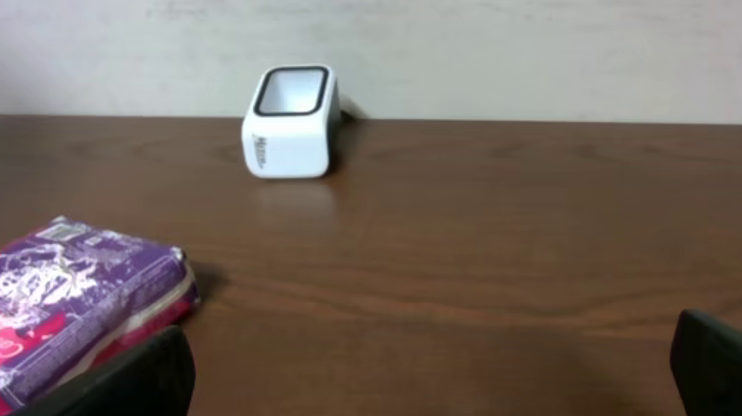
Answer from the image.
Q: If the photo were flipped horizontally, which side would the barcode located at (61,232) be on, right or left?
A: right
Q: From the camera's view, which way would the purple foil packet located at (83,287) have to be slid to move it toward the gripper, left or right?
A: right
